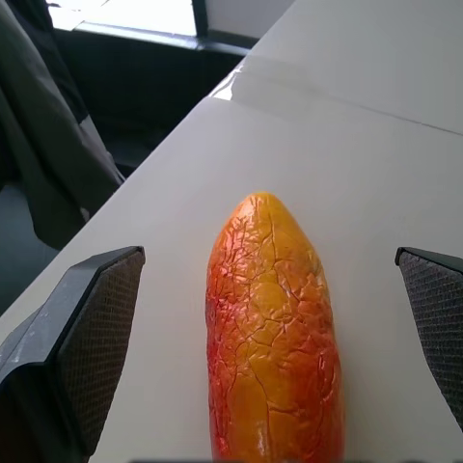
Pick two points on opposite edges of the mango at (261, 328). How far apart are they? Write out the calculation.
Real span ≈ 4.4 cm
Edges: (206, 331), (332, 326)
Span in pixels = sqrt((332 - 206)^2 + (331 - 326)^2) = 126 px
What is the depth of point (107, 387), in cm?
7.5
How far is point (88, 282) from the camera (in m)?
0.072
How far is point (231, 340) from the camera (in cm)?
12.1
